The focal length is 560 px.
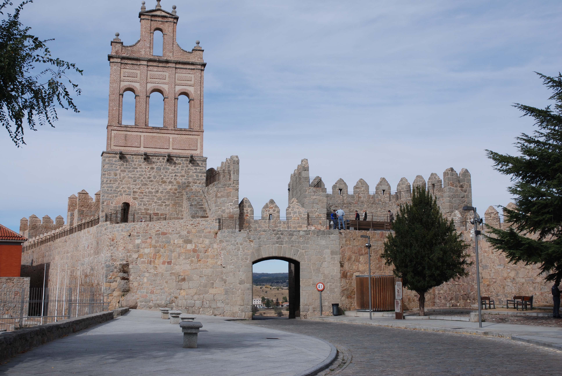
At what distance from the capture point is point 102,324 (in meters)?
15.7

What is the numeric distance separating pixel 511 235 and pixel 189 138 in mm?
16412

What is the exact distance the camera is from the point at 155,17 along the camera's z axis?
92.4 ft

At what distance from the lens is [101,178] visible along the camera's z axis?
25969 millimetres

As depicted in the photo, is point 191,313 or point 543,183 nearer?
point 543,183

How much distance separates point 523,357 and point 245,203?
15.0 m

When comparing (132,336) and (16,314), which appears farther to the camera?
(16,314)

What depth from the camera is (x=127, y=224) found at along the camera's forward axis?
74.2ft

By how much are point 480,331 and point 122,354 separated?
29.6 ft

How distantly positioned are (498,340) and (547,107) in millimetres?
8201

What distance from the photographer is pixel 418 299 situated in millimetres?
21906

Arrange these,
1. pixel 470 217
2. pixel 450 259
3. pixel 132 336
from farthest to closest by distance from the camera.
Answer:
pixel 470 217
pixel 450 259
pixel 132 336

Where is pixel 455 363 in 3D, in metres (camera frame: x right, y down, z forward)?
(2.78, 2.80, 8.91)

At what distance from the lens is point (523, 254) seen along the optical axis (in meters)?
16.3

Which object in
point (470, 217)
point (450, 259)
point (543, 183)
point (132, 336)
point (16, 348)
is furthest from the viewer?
point (470, 217)

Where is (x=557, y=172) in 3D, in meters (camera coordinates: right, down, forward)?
(8.23, -0.46, 16.62)

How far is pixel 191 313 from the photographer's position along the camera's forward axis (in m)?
21.7

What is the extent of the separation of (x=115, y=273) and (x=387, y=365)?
51.0 feet

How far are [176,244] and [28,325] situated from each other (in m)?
6.46

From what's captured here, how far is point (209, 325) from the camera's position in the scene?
16.5 meters

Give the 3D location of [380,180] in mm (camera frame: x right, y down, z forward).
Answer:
(5166, -374, 29062)

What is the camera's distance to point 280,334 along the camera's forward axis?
1357 centimetres

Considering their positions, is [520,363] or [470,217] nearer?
[520,363]
